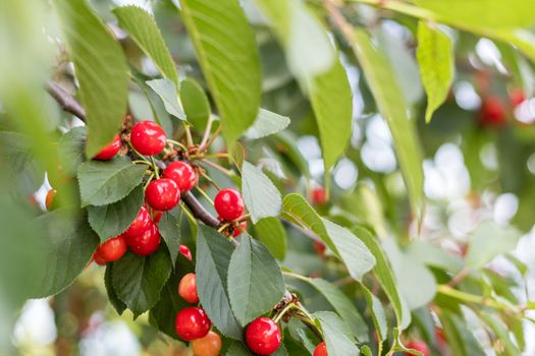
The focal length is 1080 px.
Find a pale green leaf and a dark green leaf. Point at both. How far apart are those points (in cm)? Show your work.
Pale green leaf: pixel (434, 65), depth ≈ 61.7 cm
Dark green leaf: pixel (215, 280), depth ≈ 63.9 cm
Gap in the image plane ≈ 17.7 cm
Depth gap = 63.9 − 61.7 = 2.2 cm
Distance = √(gap in the image plane² + depth gap²) = √(17.7² + 2.2²) = 17.8 cm
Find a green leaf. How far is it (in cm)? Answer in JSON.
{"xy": [392, 116], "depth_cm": 60.6}
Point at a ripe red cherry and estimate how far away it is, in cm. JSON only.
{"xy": [148, 137], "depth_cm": 63.5}
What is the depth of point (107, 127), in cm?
48.0
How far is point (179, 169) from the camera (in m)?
0.644
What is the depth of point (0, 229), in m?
0.399
